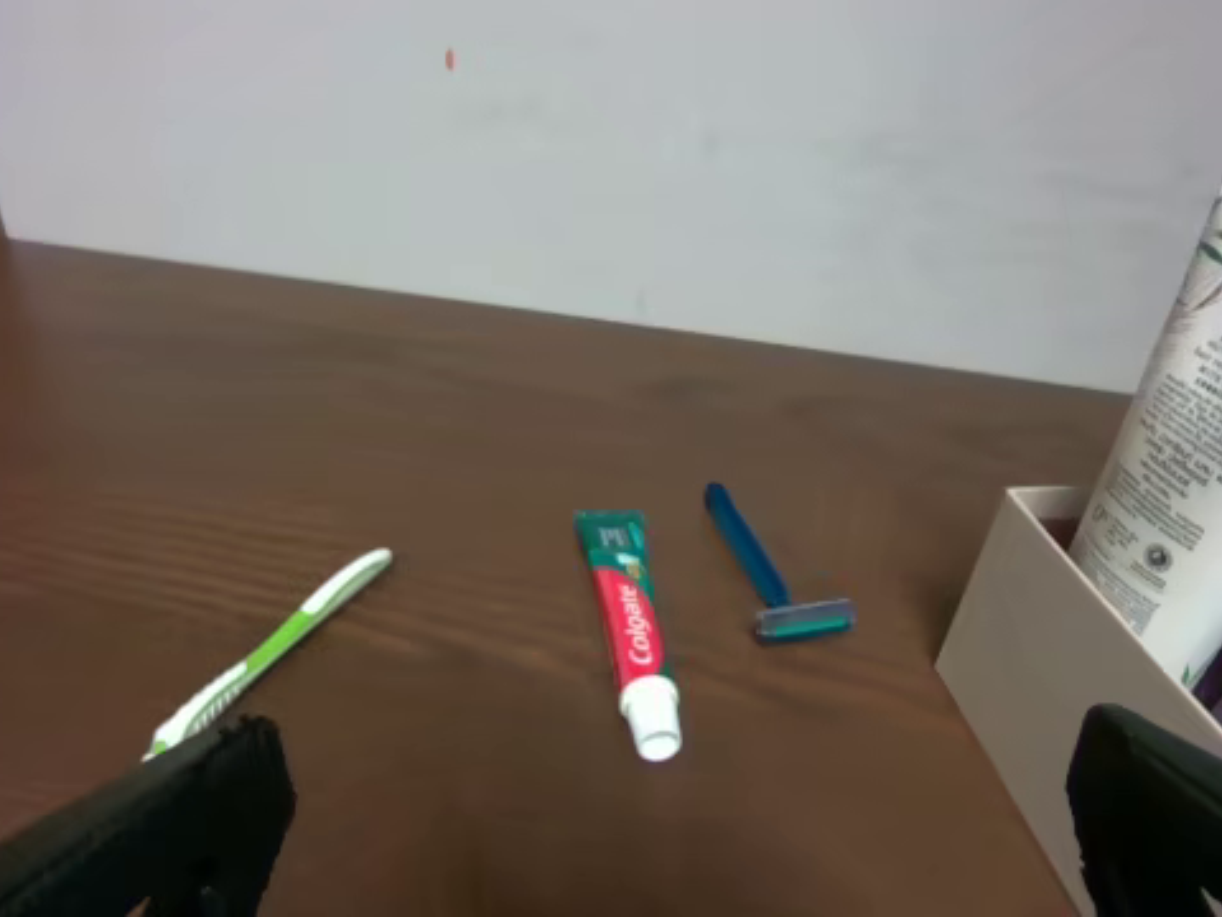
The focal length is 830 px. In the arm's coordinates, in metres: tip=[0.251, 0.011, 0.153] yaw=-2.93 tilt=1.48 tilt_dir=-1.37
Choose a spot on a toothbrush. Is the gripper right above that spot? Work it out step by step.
Toothbrush: at (273, 655)
Where the gripper would land: below the image
Gap right in the image ≈ -0.127 m
Gap up in the image ≈ 0.162 m
Image right, in the arm's axes = (cos(yaw), sin(yaw)) = (cos(-2.93), sin(-2.93)) = (-0.978, -0.210)
Image up, in the arm's axes = (-sin(yaw), cos(yaw)) = (0.210, -0.978)
Move = gap right · image right + gap up · image up = -0.127 · (-0.978, -0.210) + 0.162 · (0.210, -0.978) = (0.158, -0.132) m
Goal = tip + move = (0.251, 0.011) + (0.158, -0.132) = (0.409, -0.121) m
Length of the move = √(0.158² + (-0.132)²) = 0.206 m
Lined up (within 0.02 m)? 0.206 ≥ 0.02, so no
